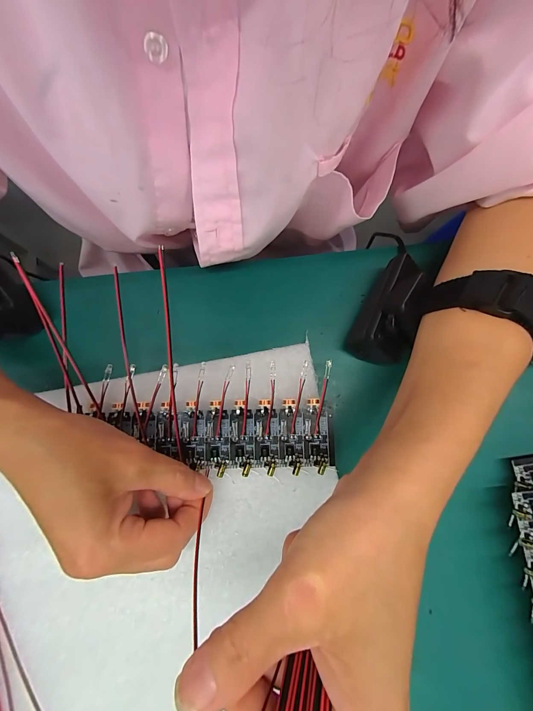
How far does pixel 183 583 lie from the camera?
0.18m

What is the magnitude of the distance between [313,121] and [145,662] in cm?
30.9

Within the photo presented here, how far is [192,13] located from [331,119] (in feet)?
0.25

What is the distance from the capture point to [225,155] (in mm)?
166

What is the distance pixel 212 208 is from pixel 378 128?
0.12 metres

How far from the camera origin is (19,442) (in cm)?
13.2

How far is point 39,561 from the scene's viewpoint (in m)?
0.19

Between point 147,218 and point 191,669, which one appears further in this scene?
point 147,218

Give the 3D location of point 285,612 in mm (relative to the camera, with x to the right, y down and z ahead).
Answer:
(6, 81, 96)

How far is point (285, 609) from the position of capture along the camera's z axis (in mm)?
96

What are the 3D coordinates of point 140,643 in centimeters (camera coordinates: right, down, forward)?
(-7.3, 16.8, 17.8)

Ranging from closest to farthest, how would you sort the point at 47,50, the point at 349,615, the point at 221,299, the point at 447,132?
the point at 349,615 → the point at 47,50 → the point at 447,132 → the point at 221,299

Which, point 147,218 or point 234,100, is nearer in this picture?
point 234,100

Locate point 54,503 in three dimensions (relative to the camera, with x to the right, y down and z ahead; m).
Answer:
(-0.089, 0.062, 0.127)

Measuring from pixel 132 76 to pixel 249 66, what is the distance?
5.6 cm

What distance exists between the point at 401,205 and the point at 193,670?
0.896 feet

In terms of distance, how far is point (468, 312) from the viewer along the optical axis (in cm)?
15.0

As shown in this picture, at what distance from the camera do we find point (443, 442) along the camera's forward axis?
118 mm

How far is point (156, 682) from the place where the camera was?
17.3cm

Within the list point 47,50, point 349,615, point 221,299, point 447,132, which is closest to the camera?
point 349,615

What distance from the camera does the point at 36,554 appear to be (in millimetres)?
186

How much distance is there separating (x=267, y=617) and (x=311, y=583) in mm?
18
